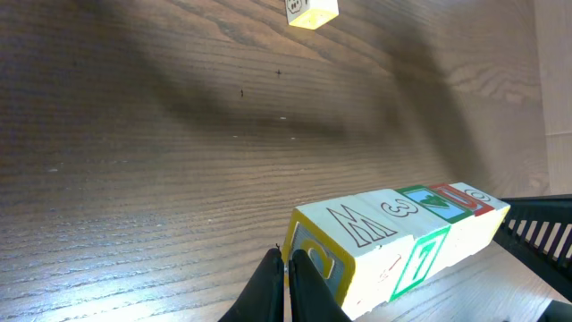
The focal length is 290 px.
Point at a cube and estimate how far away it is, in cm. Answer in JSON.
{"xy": [308, 12], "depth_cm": 22.2}
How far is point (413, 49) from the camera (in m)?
0.35
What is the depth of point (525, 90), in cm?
64.2
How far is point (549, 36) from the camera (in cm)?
70.8
